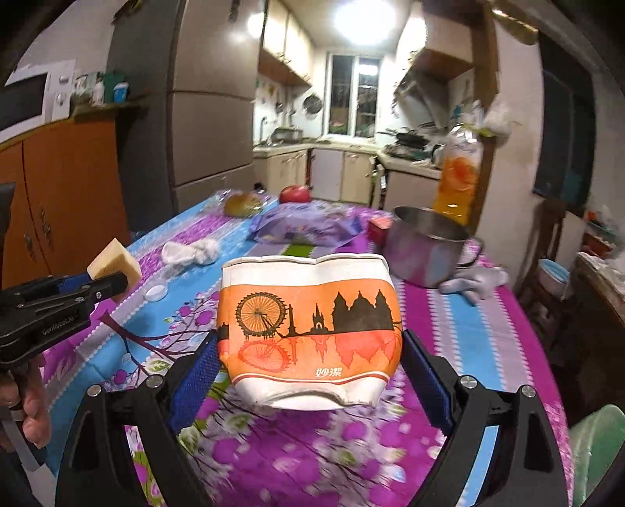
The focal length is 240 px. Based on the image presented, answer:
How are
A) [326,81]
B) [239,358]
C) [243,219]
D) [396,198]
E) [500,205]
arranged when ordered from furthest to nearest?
[326,81], [396,198], [500,205], [243,219], [239,358]

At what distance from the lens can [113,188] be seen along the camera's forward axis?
63.0 centimetres

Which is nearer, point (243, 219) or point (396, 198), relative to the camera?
point (243, 219)

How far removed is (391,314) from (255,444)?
15.0 cm

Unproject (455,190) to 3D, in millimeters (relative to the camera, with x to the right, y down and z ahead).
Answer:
(294, -156, 415)

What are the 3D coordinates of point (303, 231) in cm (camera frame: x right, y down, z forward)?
(-1.6, -6.2, 41.2)

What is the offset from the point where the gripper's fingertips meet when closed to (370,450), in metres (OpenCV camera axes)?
(0.045, 0.112, 0.018)

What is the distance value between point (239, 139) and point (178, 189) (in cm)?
43.4

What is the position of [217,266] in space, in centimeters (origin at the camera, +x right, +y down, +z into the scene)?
(-15.1, -0.1, 36.0)

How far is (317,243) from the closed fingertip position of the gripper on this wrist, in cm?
30.9

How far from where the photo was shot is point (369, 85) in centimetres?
260.2

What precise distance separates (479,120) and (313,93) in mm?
2561

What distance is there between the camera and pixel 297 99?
2.750 meters

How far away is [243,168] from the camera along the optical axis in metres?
1.076

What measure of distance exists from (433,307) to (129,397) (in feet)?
1.123

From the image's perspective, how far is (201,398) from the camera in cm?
7.9

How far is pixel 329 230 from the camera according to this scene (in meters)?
0.419

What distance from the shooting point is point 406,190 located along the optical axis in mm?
1437

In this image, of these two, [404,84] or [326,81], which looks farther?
[326,81]

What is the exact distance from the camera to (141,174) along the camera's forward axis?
2.336 ft

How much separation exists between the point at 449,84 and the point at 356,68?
5.600 ft

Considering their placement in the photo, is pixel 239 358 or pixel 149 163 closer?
pixel 239 358

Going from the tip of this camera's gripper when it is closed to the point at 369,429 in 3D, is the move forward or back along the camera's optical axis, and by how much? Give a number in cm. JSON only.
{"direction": "forward", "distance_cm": 3.6}

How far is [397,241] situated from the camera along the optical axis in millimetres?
351

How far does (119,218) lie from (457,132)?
1.098m

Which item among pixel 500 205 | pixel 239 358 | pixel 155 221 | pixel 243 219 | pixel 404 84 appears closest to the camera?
pixel 239 358

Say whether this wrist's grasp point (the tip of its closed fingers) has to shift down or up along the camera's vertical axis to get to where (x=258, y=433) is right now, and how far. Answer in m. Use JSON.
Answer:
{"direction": "down", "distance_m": 0.099}
